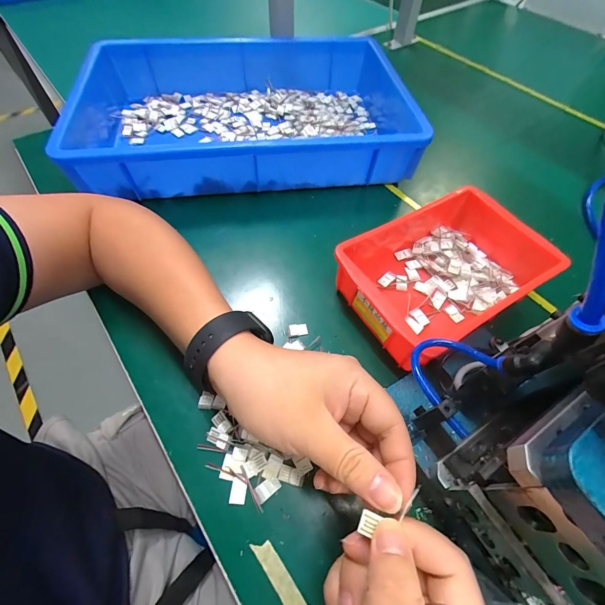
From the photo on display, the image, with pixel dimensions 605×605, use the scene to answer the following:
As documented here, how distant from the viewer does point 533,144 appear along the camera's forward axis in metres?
0.497

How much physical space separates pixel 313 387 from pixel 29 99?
199.9cm

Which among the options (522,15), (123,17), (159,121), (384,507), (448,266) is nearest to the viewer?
(384,507)

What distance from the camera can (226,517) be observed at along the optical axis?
23.1 centimetres

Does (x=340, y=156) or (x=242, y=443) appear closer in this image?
(x=242, y=443)

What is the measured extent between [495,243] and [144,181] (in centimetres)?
41.6

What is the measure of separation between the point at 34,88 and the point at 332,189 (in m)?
1.069

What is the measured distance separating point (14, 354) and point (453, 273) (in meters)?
1.332

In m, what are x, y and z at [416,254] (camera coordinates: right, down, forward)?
(0.134, -0.056, 0.363)

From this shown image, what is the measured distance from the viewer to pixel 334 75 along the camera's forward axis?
0.560 m

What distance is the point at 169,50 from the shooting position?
18.43 inches

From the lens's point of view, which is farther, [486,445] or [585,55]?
[585,55]

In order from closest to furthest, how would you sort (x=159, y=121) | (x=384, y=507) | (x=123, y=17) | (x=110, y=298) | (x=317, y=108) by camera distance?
(x=384, y=507)
(x=110, y=298)
(x=159, y=121)
(x=317, y=108)
(x=123, y=17)

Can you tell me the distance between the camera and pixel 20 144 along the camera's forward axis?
42.9 cm

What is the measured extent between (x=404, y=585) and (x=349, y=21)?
960mm

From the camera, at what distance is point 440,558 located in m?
0.156

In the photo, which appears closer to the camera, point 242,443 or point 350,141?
point 242,443

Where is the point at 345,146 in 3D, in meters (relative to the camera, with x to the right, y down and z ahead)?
(0.050, -0.181, 0.360)

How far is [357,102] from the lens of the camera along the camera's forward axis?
1.765 feet

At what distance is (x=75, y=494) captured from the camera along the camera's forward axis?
1.062 ft

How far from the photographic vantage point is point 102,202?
282mm

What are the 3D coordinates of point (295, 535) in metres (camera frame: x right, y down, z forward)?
(-0.005, 0.174, 0.231)

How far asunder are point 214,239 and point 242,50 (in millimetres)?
320
